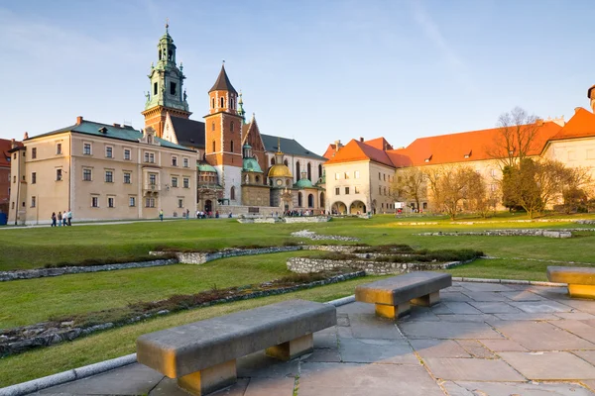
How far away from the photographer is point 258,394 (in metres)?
4.01

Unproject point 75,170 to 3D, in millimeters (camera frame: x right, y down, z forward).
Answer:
(-26772, -3294, 49312)

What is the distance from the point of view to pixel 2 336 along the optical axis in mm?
7238

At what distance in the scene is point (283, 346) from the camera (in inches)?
202

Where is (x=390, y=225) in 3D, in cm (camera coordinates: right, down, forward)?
(894, 263, 3934)

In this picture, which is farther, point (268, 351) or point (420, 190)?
point (420, 190)

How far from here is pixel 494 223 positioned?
111 feet

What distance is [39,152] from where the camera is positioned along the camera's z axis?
51438 mm

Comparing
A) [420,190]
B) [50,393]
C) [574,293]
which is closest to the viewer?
[50,393]

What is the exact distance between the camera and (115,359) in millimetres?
5039

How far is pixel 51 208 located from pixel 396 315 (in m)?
53.9

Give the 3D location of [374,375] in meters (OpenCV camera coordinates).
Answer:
(0.82, 1.91, 4.38)

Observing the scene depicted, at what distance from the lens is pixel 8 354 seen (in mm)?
6742

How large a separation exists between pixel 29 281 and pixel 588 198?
164 ft

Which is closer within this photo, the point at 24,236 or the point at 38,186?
the point at 24,236

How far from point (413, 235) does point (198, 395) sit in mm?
24389

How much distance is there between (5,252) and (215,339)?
20534 millimetres

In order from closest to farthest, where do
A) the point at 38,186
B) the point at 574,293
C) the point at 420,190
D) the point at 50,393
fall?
the point at 50,393 < the point at 574,293 < the point at 38,186 < the point at 420,190

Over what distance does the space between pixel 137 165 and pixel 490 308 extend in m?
55.2

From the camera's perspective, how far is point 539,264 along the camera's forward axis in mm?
13742

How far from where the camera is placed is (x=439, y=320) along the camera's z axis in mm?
6762

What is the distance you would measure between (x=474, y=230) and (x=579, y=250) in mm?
11303
